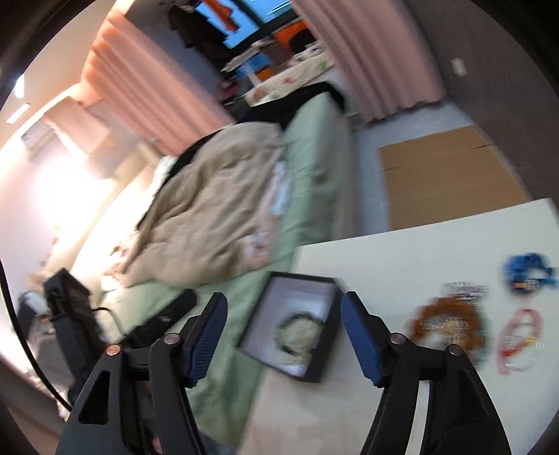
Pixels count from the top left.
Between point (202, 267) and point (99, 265), the more distant from the lens is point (99, 265).
The straight-line distance between point (294, 406) and point (367, 91) is 161.0 centimetres.
As the crow flies, point (360, 202) to point (168, 176) is 89.1 centimetres.
As the crow flies, point (99, 265) to point (202, 267) is 180.8 centimetres.
In this photo, of point (294, 406) and point (360, 202), the one closer to the camera is point (294, 406).
From the viewpoint of this photo, point (168, 176) is 80.0 centimetres away.
Point (367, 91) lies at roughly 111.0 centimetres from the camera.
In this image, the depth of point (296, 424) is roughly 18.9 centimetres.
